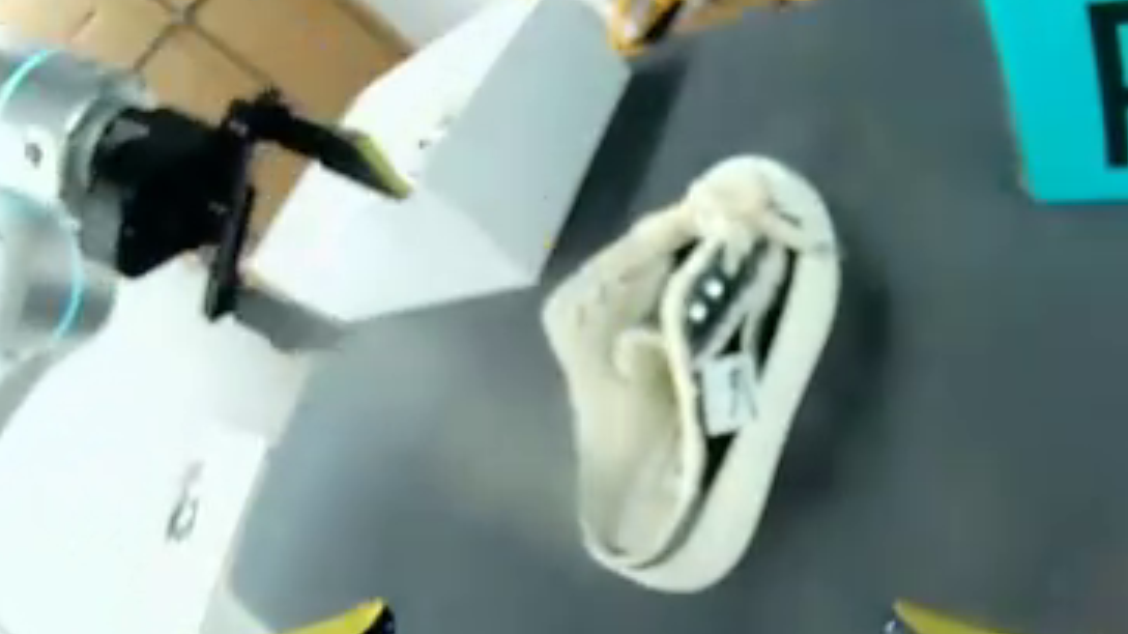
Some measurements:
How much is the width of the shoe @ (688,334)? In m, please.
0.133 meters
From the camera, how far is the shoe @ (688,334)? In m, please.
0.301 meters
